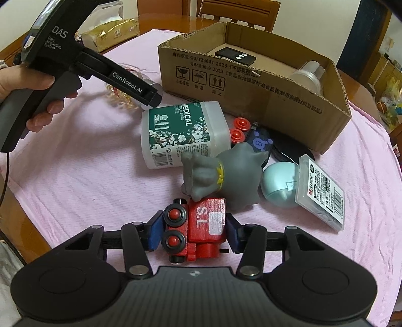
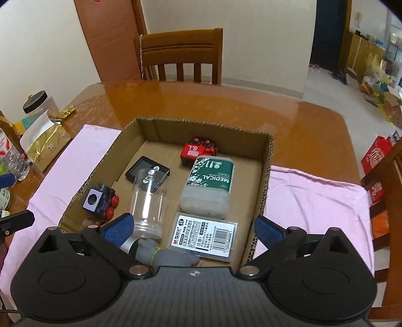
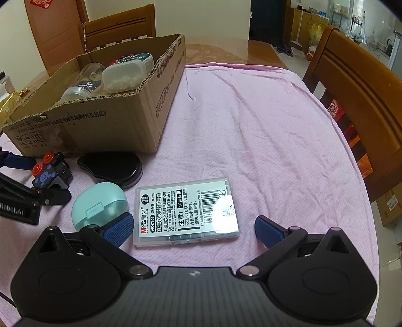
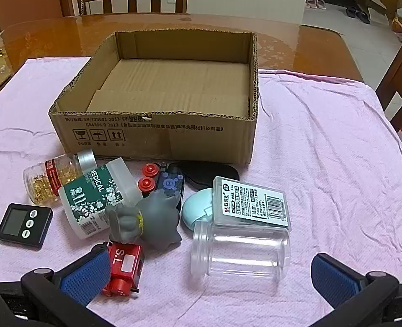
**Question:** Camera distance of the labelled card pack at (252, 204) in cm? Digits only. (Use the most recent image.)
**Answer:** 32.5

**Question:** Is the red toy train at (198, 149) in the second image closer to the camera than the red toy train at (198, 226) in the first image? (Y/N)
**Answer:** N.

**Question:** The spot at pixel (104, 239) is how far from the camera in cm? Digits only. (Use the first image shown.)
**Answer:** 8.3

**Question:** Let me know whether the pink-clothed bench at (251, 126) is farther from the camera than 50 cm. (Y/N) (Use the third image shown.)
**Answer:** N.

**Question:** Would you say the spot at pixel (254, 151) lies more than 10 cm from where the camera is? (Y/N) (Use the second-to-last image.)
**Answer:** Y.

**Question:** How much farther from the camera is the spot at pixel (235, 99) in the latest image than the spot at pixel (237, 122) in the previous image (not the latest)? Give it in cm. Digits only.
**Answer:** 23.6

